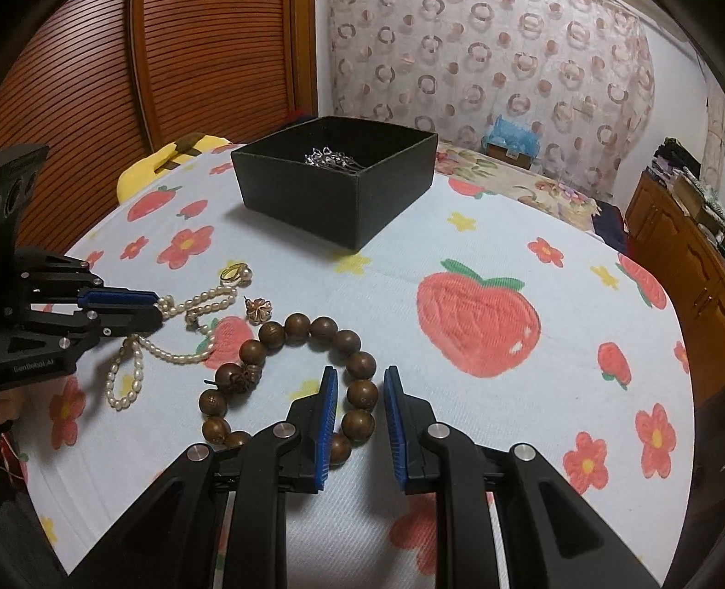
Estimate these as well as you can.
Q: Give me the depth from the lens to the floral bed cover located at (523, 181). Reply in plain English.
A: The floral bed cover located at (523, 181) lies at roughly 95.3 cm from the camera.
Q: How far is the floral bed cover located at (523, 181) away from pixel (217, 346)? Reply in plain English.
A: distance from the floral bed cover located at (523, 181) to pixel (217, 346) is roughly 120.2 cm
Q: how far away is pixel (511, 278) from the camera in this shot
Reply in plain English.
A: Looking through the camera, pixel (511, 278) is about 17.6 cm away.
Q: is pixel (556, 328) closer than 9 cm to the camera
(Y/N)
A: N
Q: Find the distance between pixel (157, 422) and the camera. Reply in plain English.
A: Pixel (157, 422) is at a depth of 10.7 cm.
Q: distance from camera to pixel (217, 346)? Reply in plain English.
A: From the lens, pixel (217, 346) is about 14.0 cm away.
